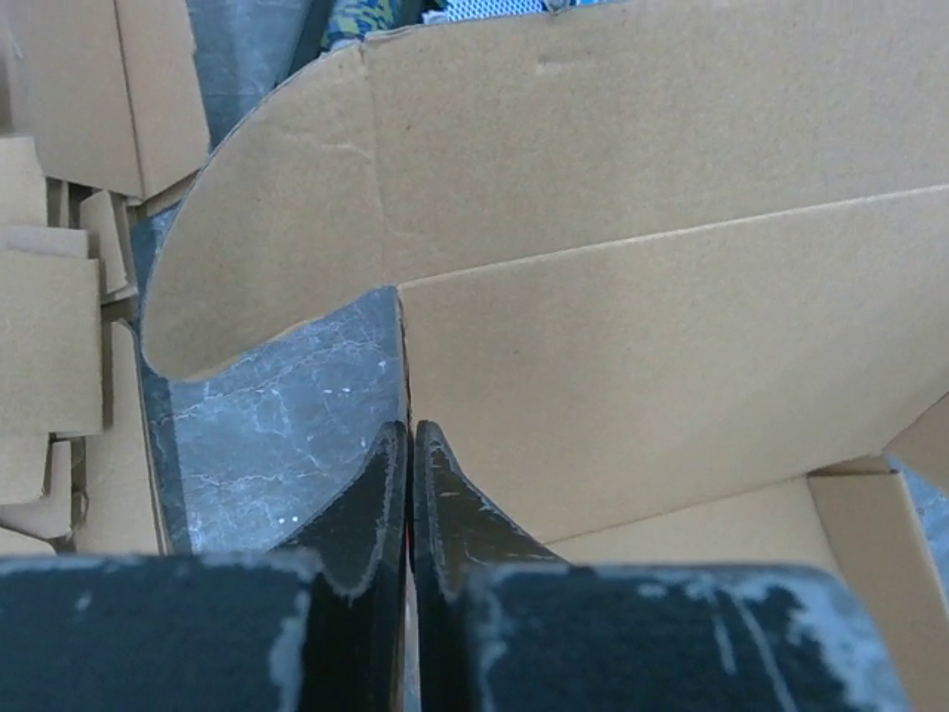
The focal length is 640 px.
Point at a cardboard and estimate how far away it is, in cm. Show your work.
Position in the image: (42, 289)
Edge pixels: (40, 255), (40, 433)
Size in pixels = 433 − 255 = 178 px
Actual size ≈ 8.4 cm
Distance from the camera = focal length × actual size ÷ size in pixels = 640 × 8.4 ÷ 178 = 30.2 cm
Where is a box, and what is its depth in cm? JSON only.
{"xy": [687, 208], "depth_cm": 14.3}
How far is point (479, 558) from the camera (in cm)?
7.5
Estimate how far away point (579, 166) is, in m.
0.13
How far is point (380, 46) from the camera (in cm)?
10.3
